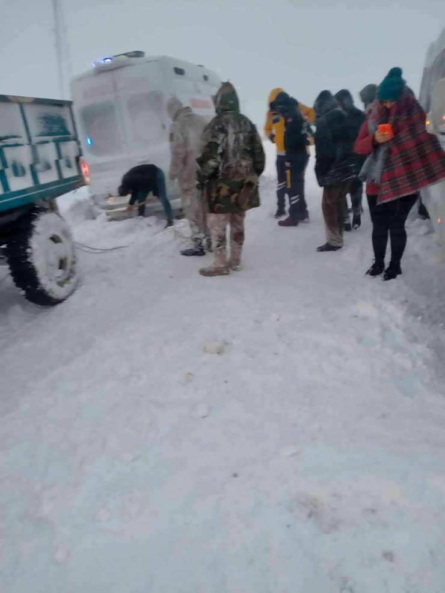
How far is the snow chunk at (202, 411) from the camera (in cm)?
238.5
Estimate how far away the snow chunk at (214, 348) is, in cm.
295.1
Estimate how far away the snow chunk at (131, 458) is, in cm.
211.9
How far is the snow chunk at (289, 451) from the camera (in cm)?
204.3
